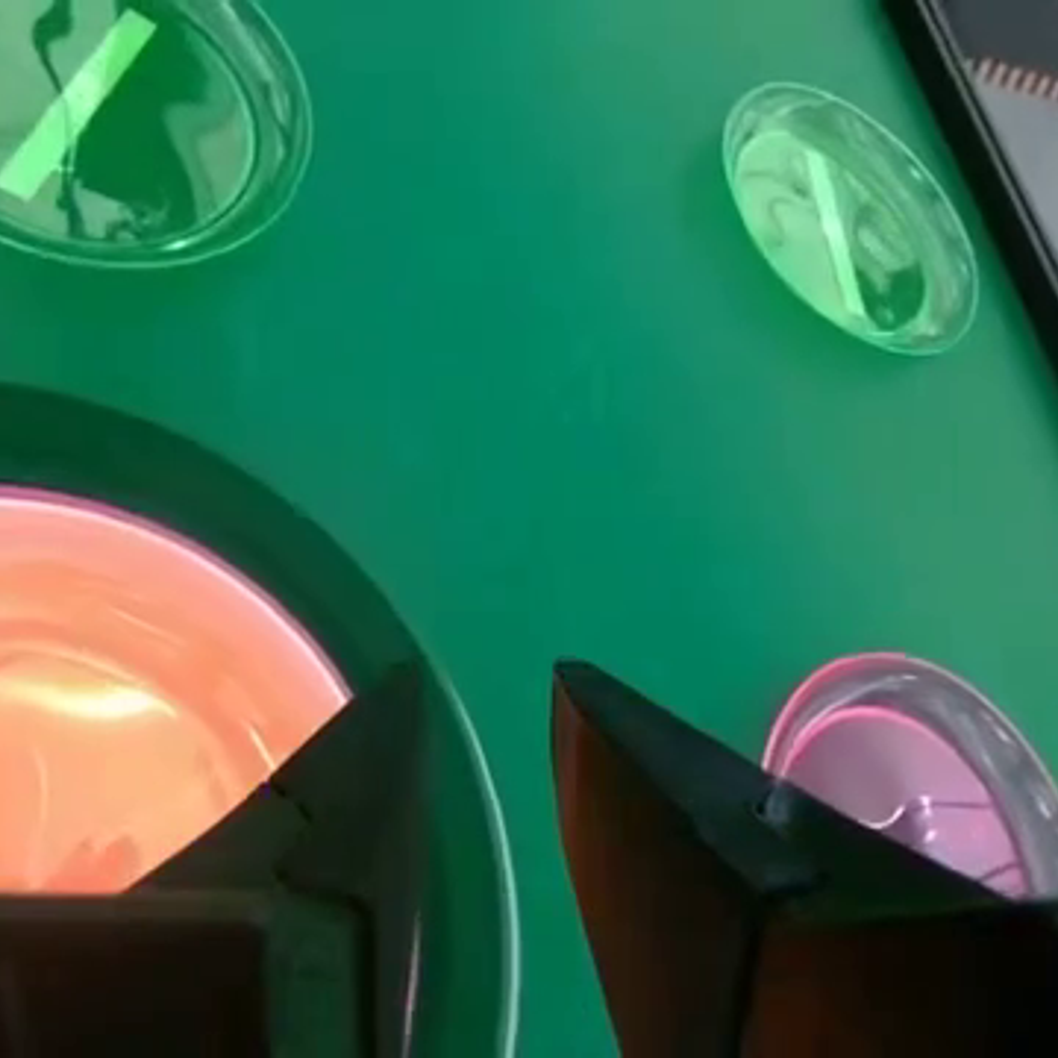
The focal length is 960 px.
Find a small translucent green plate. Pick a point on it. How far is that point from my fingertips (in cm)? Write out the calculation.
Where the fingertips would meet: pixel (486, 697), depth ≈ 10.9 cm
Small translucent green plate: pixel (847, 216), depth ≈ 47.0 cm
Forward = object depth - fingertip depth = 47.0 - 10.9 = 36.1 cm
Right of the fingertips ≈ 21.4 cm
Down from the fingertips ≈ -17.6 cm
Distance = √(forward² + right² + down²) = √(36.1² + 21.4² + (-17.6)²) = 45.5 cm
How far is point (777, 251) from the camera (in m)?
0.439
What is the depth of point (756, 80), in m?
0.487
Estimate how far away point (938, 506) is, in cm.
41.8
